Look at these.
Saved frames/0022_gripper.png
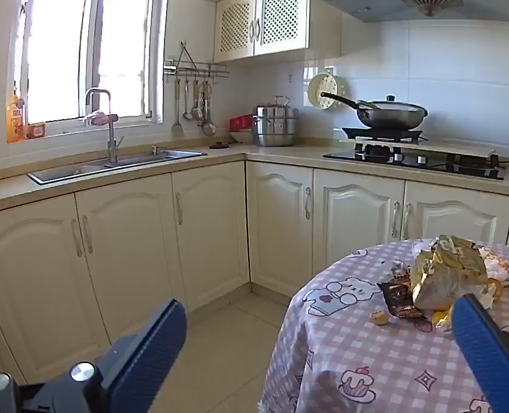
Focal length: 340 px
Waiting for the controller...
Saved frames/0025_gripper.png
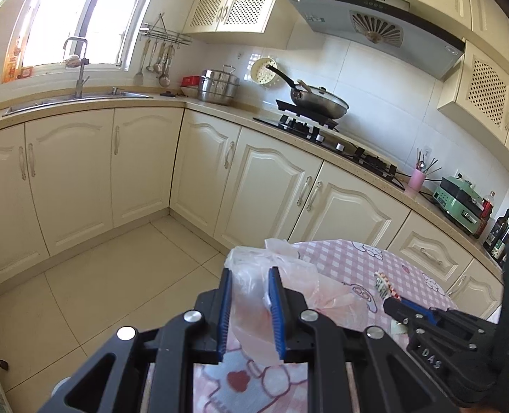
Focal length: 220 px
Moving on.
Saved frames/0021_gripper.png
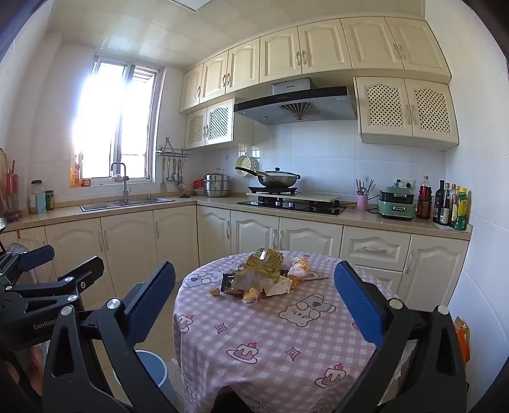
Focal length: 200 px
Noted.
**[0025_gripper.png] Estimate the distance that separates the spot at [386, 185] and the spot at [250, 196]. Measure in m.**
0.62 m

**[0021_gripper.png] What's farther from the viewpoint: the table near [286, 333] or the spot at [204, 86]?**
The spot at [204, 86]

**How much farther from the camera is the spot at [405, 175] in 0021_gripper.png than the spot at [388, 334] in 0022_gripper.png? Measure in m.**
0.79 m

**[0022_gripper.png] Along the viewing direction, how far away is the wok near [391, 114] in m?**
1.33 m

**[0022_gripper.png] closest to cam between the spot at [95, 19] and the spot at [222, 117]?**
The spot at [95, 19]

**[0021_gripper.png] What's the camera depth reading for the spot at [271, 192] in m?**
1.47 m

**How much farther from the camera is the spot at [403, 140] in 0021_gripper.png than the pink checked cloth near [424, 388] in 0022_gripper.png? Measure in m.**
0.73 m

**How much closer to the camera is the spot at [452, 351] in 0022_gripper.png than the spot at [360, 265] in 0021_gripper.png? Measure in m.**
0.62 m

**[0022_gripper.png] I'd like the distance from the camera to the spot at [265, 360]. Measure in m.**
1.32 m

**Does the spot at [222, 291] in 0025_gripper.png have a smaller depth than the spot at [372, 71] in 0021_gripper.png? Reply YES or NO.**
YES

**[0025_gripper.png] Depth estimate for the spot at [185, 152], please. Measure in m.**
1.20 m

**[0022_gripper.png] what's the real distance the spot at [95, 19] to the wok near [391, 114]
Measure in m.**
1.66 m

